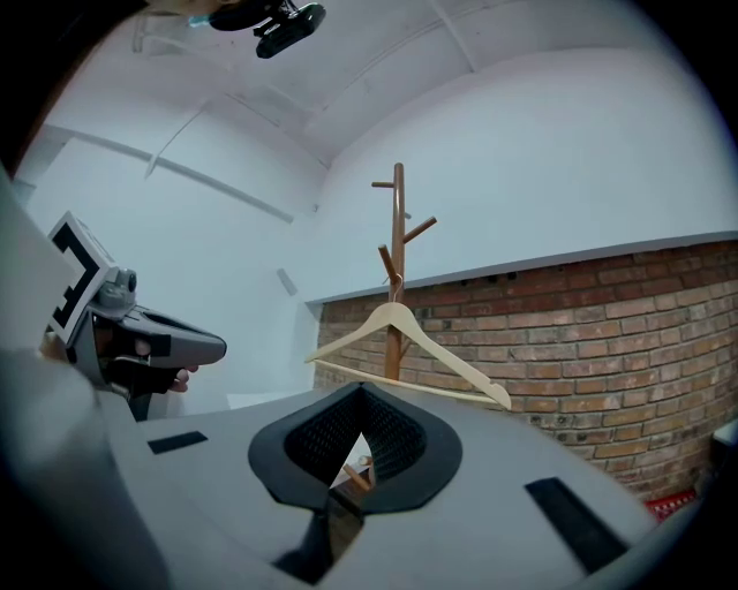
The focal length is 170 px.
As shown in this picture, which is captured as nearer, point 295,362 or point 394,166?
point 394,166

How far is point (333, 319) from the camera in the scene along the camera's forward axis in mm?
1211

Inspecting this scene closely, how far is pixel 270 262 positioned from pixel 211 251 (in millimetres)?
404

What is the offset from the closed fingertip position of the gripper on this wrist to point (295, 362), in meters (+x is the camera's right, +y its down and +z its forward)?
(-0.516, 0.435, 1.040)

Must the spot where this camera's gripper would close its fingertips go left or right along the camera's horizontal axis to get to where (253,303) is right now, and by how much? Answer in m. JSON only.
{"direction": "left", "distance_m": 0.759}

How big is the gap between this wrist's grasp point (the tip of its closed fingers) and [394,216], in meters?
0.413

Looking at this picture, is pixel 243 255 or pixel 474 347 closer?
pixel 474 347

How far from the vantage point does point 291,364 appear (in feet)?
3.686

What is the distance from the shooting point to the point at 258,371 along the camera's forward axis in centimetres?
96.8

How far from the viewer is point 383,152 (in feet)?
3.458

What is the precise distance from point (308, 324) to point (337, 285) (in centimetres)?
47.1

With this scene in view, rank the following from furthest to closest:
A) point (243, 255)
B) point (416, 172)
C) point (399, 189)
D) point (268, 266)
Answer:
1. point (268, 266)
2. point (243, 255)
3. point (416, 172)
4. point (399, 189)

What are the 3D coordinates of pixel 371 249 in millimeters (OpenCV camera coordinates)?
(15, -230, 876)

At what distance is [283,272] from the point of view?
1.187 meters

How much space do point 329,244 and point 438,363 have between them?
998 mm

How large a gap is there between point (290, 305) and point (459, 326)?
109.1cm

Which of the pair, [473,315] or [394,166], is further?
[473,315]

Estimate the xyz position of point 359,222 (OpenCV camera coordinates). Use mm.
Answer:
(-59, -429, 1003)

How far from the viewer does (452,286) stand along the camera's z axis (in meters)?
0.695

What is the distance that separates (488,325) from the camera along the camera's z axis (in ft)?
1.845

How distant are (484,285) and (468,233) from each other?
21.1 cm

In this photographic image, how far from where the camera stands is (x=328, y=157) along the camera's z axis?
5.357ft

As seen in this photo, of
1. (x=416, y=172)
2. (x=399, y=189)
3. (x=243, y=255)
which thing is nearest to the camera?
(x=399, y=189)

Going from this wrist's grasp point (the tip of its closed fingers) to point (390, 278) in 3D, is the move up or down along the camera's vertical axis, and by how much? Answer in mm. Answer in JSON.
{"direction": "up", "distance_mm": 86}

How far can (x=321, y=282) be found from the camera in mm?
1139

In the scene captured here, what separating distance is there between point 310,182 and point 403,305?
1670mm

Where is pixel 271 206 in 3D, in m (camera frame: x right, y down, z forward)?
(-0.751, -0.675, 1.162)
